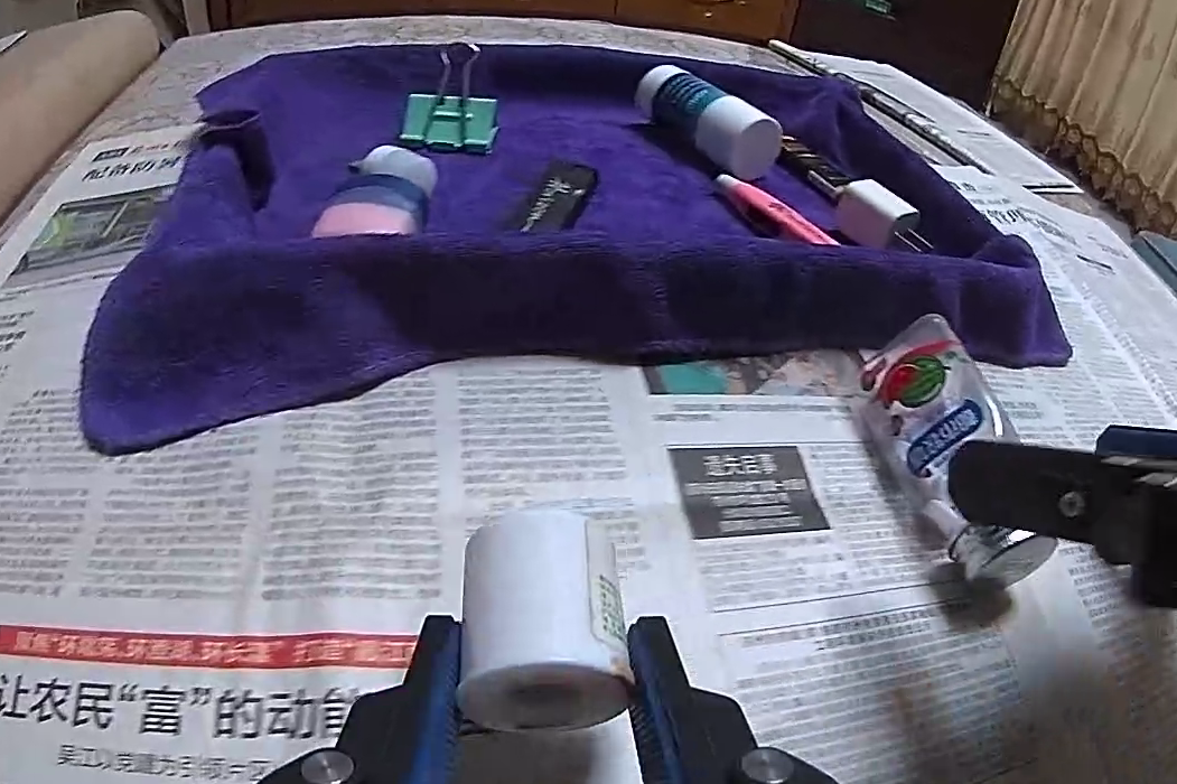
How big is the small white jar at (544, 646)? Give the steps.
Physical size ≈ 3.8 cm
Edges: (544, 509), (544, 729)
Apparent size = 729 − 509 = 220 px
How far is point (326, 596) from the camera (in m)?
0.15
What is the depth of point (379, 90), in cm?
30.6
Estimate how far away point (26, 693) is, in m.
0.12
